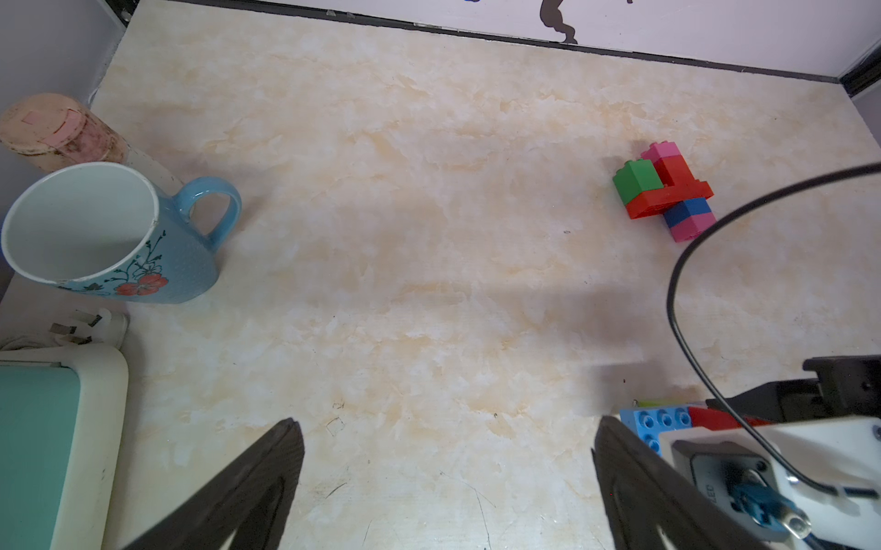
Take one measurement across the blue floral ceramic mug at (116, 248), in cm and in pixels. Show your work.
Physical size: about 8.3 cm
Endpoints: (109, 297), (128, 167)
Size in the image = sqrt((128 - 109)^2 + (297 - 167)^2) = 131 px
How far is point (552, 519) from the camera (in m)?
0.264
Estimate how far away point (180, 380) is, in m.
0.261
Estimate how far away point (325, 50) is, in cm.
40.0
